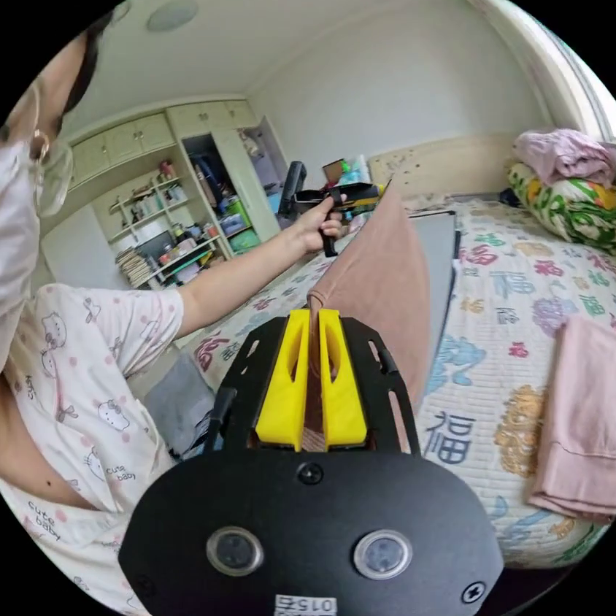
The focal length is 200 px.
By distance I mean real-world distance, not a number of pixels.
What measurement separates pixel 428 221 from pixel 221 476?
250.2 centimetres

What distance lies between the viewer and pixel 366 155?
3125mm

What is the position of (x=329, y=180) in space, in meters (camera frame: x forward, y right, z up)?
(3.717, 0.416, 2.574)

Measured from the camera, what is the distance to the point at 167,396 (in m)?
1.165

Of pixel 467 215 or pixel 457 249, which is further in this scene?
pixel 467 215

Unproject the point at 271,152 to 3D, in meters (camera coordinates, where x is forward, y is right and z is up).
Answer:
(4.137, -0.890, 3.749)

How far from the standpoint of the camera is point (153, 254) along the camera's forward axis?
3324 mm

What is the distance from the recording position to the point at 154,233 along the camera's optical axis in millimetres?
3461

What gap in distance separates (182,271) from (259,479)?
459.2cm

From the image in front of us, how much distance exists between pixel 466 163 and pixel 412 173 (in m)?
0.933

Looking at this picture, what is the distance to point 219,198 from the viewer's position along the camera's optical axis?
3770 millimetres

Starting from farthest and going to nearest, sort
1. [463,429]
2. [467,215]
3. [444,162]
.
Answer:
[444,162], [467,215], [463,429]

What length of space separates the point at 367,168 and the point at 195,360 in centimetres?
391.6

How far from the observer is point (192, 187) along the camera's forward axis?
344.2cm

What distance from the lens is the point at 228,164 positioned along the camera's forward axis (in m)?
3.560

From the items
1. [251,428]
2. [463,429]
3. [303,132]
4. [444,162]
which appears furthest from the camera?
[303,132]

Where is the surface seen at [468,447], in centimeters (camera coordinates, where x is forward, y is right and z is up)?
(31.5, 37.1, -31.6)

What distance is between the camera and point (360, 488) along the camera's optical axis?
0.039 meters

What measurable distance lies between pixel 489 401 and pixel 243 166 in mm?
5145

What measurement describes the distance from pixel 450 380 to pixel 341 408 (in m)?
0.605

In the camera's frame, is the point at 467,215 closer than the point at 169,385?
No

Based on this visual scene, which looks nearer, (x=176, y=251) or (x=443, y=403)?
(x=443, y=403)

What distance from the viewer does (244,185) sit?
3922 mm
